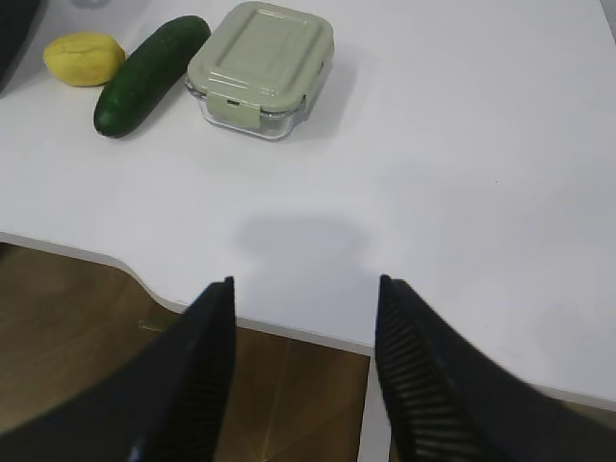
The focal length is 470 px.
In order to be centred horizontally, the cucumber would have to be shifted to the right.
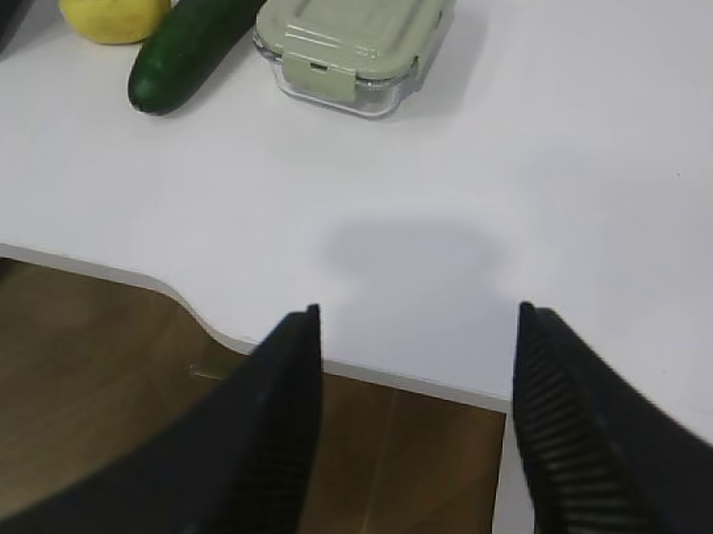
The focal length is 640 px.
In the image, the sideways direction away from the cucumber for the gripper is right.
